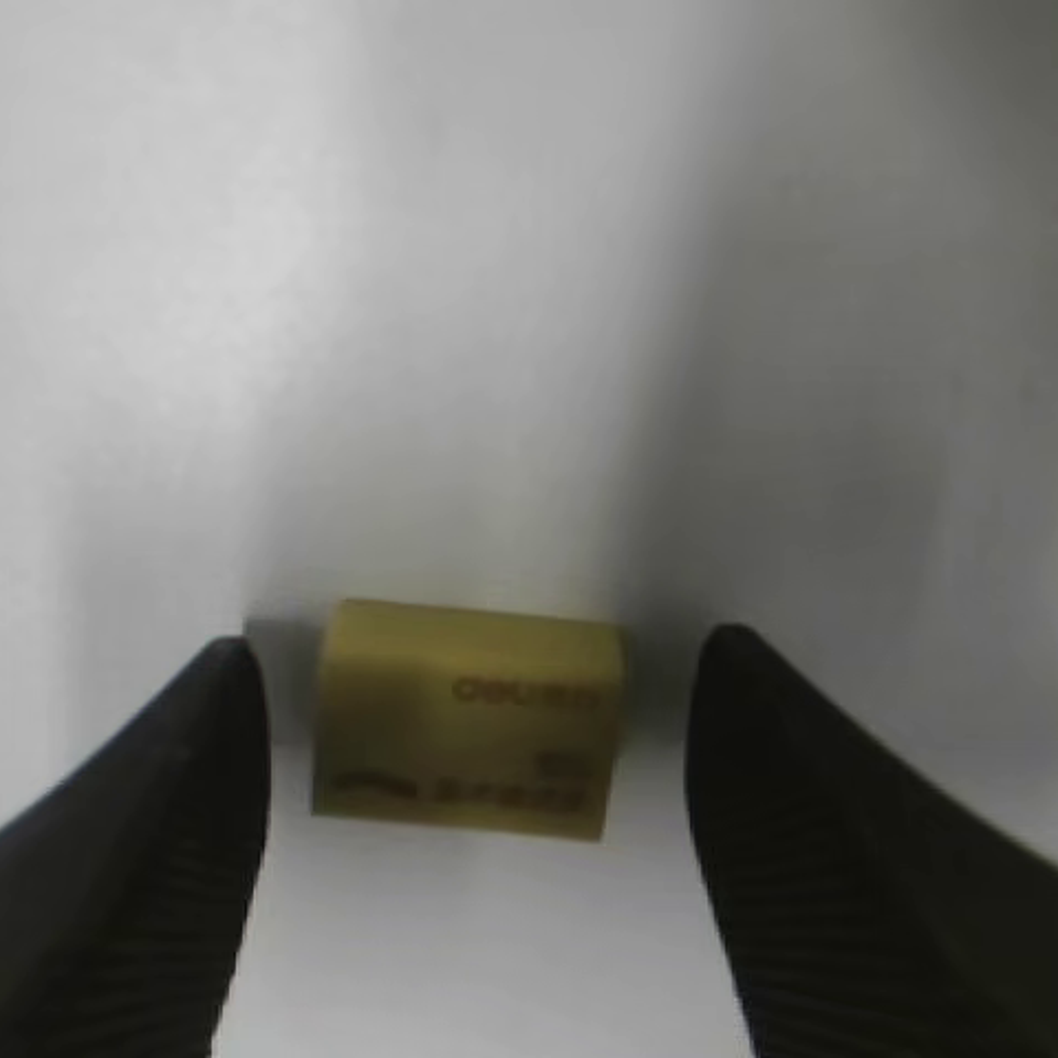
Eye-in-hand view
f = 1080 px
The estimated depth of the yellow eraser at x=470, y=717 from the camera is 0.109m.
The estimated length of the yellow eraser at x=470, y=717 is 0.031m.
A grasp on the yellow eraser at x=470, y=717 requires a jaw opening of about 0.022m.
